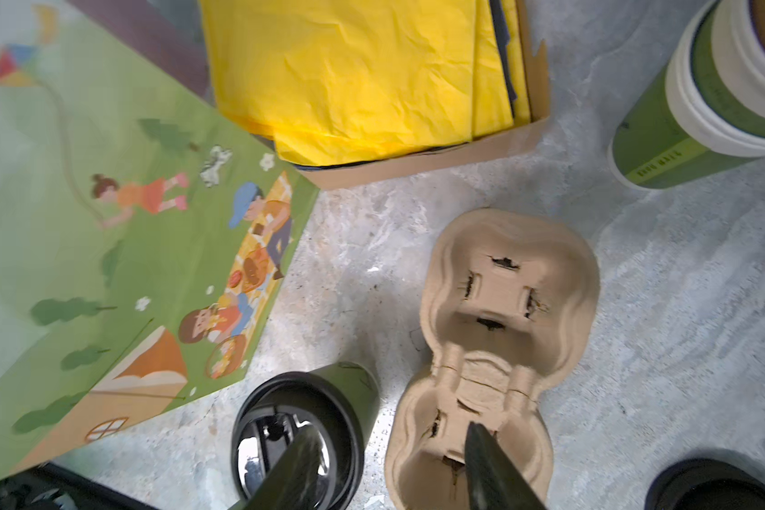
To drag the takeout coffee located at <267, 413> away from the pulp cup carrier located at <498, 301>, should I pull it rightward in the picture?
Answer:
no
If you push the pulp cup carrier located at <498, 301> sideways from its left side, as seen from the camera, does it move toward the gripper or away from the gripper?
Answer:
away from the gripper
